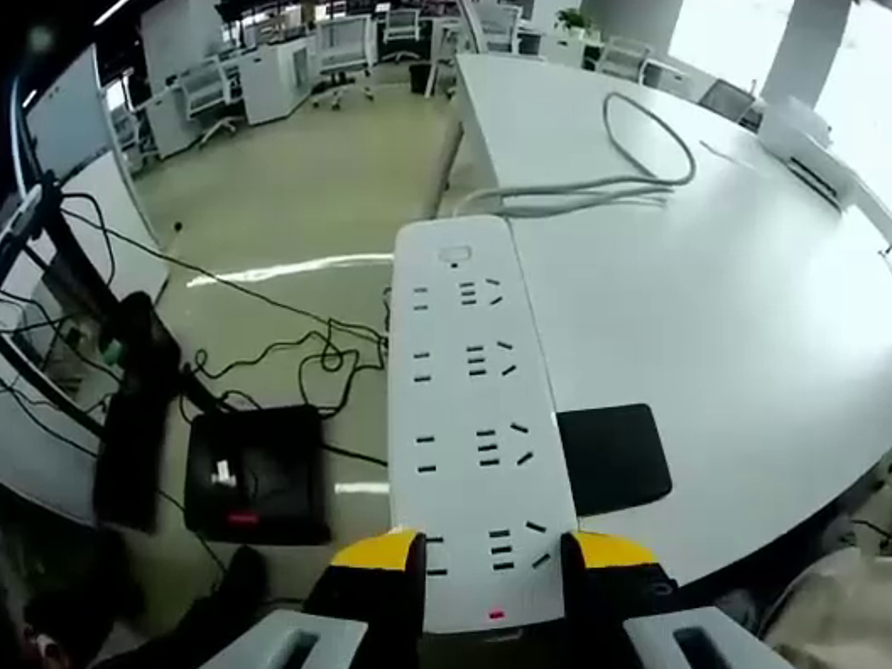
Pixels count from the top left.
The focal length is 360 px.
Can you tell how far the white power strip is from the camera? In cm, please. I'd say 13.6 centimeters.
What's the minimum gripper opening that fits around the white power strip? In cm, please. I'd say 7.2 centimeters.
